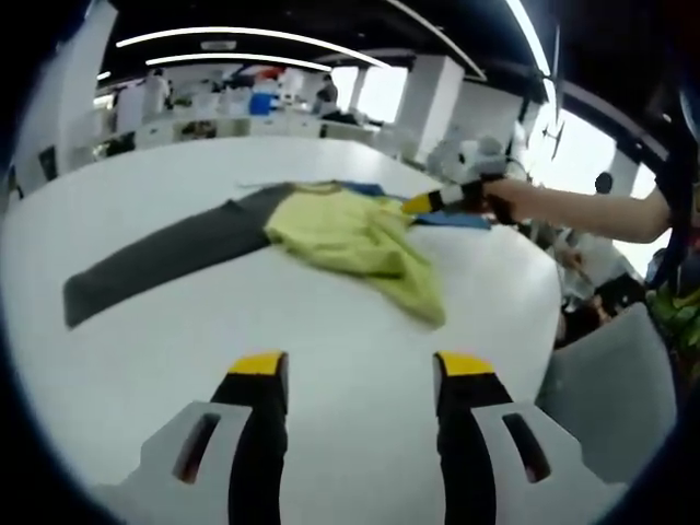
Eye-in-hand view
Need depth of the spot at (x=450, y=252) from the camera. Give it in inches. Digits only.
15.7
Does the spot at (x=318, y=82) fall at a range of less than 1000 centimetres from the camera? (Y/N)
Y
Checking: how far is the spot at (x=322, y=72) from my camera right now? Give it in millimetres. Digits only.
4855
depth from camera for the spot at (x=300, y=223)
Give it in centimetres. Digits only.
34.2
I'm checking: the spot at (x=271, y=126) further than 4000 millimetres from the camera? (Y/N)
N
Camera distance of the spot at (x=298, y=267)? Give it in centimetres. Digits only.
27.1
